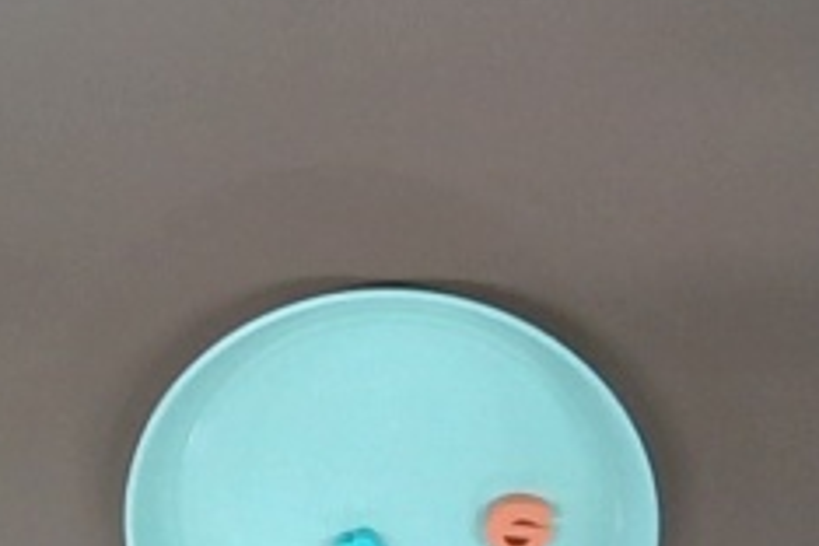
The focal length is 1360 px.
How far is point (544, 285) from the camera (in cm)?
49.2
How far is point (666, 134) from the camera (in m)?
0.469
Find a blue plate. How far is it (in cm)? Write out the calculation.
Position in the image: (365, 407)
Edge pixels: (127, 521), (656, 521)
Apparent span = 656 - 127 = 529 px
True span ~ 19.6 cm
Depth = focal length * true span / apparent span = 1360 * 19.6 / 529 = 50.4 cm
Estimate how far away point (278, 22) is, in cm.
45.6
